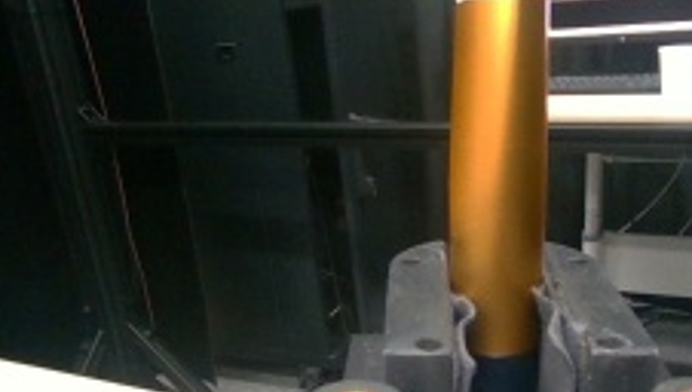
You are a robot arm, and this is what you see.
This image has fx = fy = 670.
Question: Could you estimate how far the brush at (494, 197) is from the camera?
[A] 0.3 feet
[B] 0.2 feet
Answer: [A]

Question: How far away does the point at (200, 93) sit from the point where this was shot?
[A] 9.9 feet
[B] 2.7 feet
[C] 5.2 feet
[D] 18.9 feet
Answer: [C]

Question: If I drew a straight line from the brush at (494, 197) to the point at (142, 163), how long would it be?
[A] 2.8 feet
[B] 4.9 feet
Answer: [B]

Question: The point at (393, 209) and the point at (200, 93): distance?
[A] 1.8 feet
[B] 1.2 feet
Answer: [A]

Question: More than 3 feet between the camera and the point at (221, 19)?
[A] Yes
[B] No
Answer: [A]

